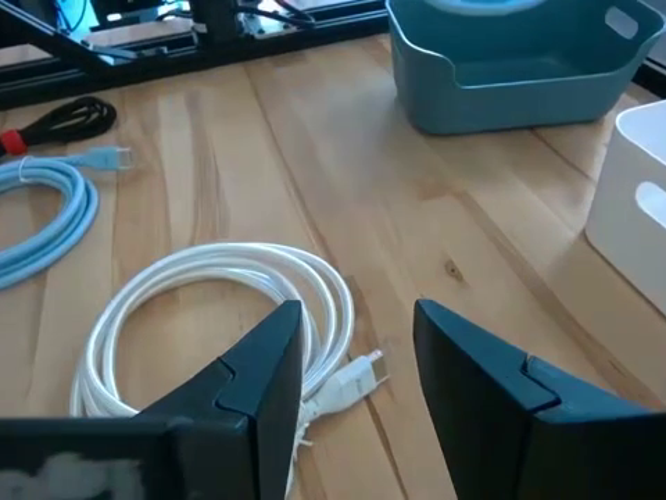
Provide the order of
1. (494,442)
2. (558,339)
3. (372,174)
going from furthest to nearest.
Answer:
(372,174) → (558,339) → (494,442)

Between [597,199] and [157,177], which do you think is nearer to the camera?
[597,199]

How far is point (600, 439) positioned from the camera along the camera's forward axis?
0.164 ft

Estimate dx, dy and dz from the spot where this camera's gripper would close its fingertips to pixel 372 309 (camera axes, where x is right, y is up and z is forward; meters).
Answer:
(0.015, -0.018, 0.166)

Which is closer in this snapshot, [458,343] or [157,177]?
[458,343]

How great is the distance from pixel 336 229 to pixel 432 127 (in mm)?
142

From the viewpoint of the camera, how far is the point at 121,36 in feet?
1.851

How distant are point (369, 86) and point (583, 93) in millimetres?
195

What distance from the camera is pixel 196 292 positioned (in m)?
0.289

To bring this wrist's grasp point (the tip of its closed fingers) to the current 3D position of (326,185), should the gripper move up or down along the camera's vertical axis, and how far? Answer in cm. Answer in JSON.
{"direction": "up", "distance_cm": 6.9}

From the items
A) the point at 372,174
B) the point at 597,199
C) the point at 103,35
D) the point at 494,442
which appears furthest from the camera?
the point at 103,35

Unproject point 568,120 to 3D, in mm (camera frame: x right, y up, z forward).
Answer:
(205, 113, 394)

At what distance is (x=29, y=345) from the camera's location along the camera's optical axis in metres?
0.267

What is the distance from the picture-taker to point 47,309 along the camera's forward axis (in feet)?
0.934

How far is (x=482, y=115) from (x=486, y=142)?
22 millimetres

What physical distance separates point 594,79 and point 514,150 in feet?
0.273

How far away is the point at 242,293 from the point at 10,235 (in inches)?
7.76

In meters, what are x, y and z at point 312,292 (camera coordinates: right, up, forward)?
(-0.013, -0.027, 0.285)

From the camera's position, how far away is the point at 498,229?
0.315 metres

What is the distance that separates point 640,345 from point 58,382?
0.324 meters

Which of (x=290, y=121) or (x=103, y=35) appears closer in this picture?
(x=290, y=121)

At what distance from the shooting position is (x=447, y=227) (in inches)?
12.60

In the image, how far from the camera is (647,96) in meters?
0.421

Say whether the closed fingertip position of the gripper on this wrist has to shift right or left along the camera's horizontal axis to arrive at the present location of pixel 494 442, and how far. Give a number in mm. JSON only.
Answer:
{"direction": "right", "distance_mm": 18}

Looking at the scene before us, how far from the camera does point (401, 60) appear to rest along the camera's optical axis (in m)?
0.375

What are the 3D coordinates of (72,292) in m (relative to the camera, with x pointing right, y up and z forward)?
(-0.172, -0.028, 0.294)

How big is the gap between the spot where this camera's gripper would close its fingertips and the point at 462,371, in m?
0.030
